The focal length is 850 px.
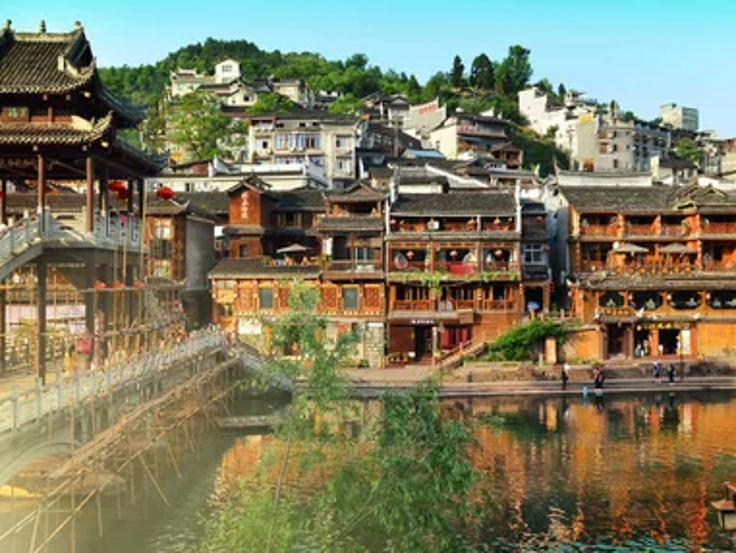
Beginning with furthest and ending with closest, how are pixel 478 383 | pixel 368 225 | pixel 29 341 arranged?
pixel 368 225 → pixel 478 383 → pixel 29 341

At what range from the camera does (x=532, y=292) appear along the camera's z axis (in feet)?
203

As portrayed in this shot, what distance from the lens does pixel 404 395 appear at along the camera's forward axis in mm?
17131

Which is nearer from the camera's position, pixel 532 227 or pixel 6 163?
pixel 6 163

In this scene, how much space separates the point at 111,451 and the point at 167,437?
9314 millimetres

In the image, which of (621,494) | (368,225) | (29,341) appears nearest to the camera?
(621,494)

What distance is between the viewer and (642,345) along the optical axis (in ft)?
196

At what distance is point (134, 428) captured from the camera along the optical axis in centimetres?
2990

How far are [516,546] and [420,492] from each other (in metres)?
12.1

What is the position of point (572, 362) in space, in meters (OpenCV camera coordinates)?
(13.90, 5.84, 56.92)

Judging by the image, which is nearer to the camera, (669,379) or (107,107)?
(107,107)

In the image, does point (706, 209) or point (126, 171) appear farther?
point (706, 209)

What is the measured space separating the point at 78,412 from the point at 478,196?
43.3m

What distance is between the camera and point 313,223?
230 feet

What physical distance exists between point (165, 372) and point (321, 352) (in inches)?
696

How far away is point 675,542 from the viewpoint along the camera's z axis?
26550 mm

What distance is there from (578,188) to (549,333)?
15.7 metres

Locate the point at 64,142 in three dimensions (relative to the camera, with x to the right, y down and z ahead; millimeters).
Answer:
(-10366, -4605, 29526)

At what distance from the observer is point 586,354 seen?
58379 mm

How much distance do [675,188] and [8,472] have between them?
60.3m

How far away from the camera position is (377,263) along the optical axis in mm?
60569

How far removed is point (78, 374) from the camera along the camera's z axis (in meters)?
24.8

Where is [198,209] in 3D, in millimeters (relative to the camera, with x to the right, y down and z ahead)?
(-13179, -5191, 66575)
